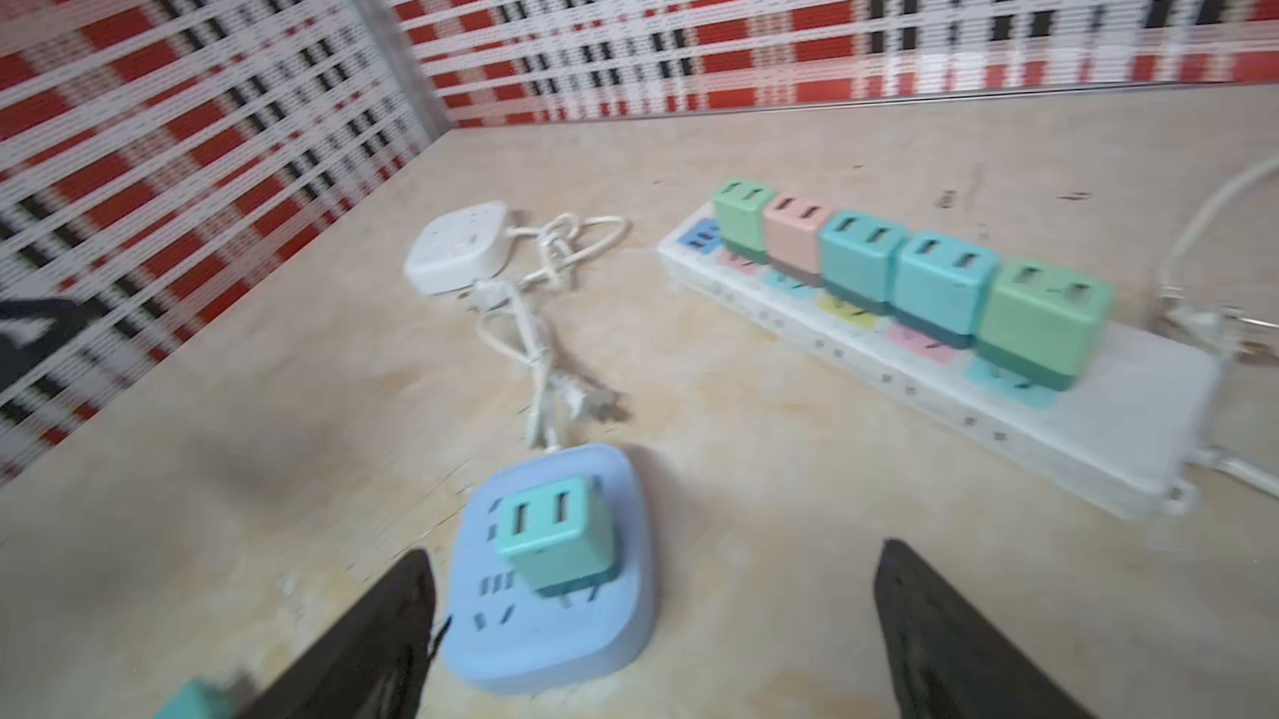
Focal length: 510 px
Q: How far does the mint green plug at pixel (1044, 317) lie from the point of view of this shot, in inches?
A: About 8.4 in.
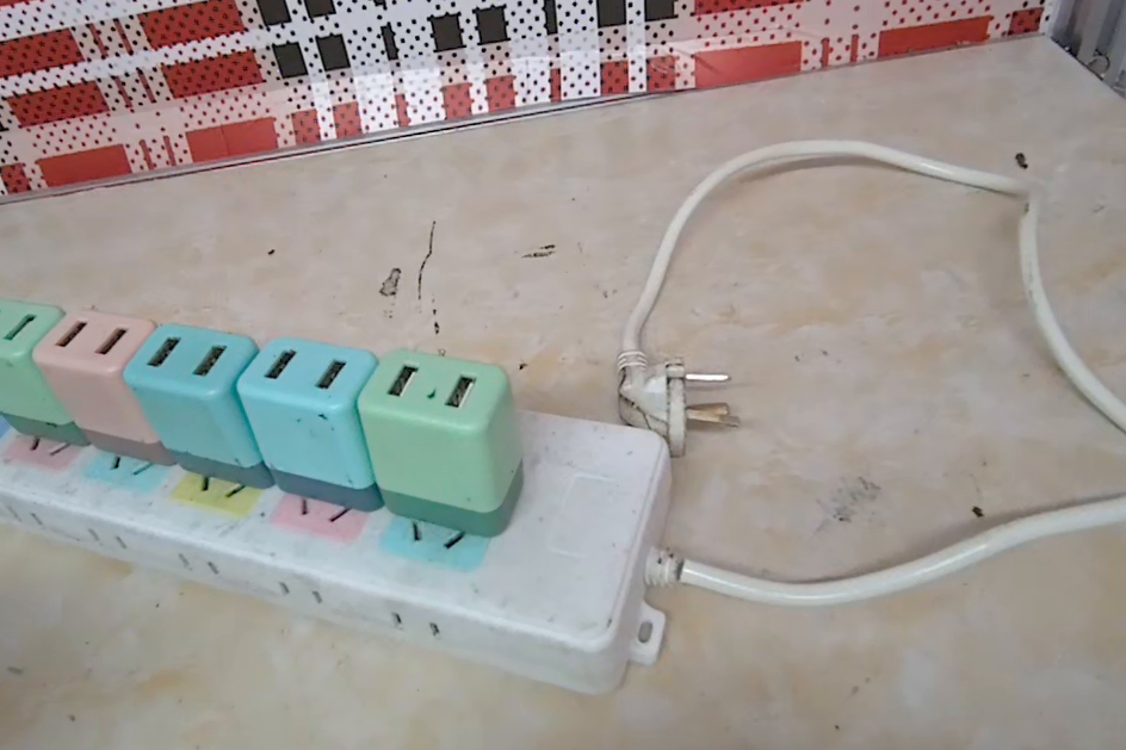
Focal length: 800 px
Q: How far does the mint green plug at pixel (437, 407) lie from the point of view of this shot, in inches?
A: About 8.7 in.
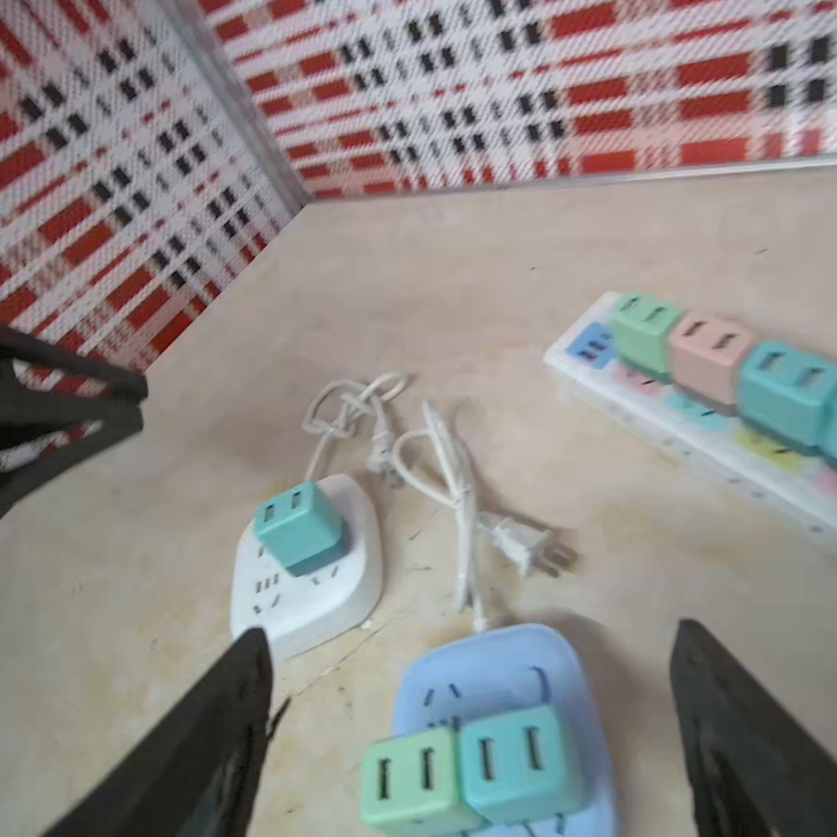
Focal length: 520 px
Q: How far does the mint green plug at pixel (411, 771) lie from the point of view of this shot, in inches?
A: About 7.9 in.
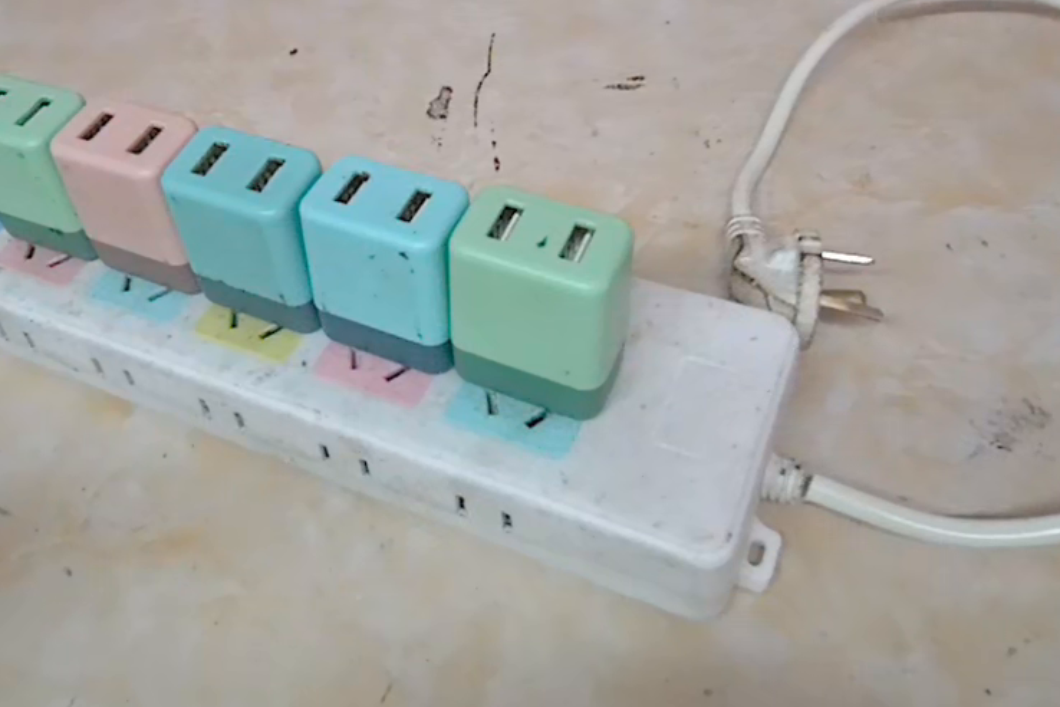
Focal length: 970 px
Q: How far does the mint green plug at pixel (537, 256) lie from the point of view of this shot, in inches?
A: About 8.8 in.
